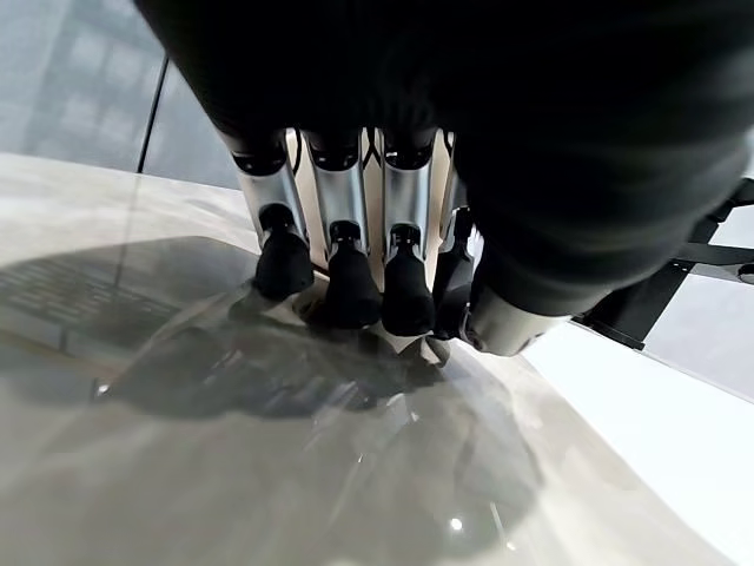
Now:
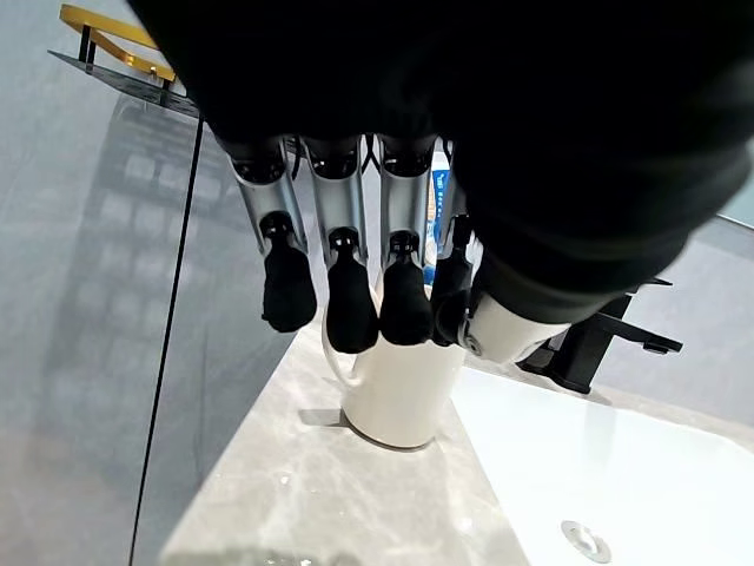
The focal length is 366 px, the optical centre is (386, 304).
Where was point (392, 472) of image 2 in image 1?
hidden
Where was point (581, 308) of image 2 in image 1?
on the gripper
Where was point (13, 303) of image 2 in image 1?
out of view
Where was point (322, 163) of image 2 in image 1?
on the gripper
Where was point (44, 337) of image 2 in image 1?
out of view
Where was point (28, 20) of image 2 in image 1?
out of view
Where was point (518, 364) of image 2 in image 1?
hidden
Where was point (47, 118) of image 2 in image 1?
out of view
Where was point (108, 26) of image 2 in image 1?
out of view
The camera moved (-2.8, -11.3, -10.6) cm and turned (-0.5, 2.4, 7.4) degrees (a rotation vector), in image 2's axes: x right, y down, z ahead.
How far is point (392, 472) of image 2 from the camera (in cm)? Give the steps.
Same point in image 1: hidden, so can't triangulate
Estimated depth: about 24.8 cm
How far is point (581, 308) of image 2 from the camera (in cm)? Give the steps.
Same point in image 1: it moves with the camera, so can't triangulate
Estimated depth: about 7.1 cm
